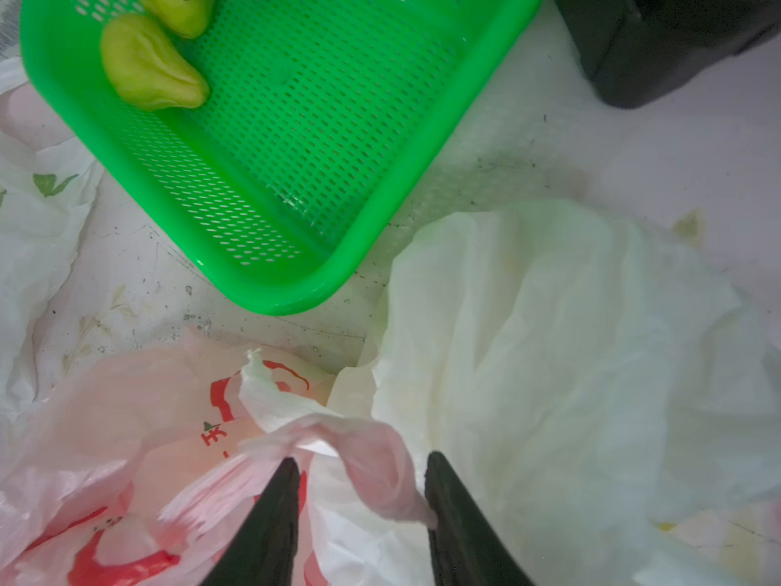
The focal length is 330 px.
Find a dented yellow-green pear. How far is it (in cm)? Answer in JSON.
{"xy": [153, 78], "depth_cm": 29.4}
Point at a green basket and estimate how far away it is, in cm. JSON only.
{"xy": [273, 177], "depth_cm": 30.3}
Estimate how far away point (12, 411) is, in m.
0.439
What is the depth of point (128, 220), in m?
0.377
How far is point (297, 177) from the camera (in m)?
0.294
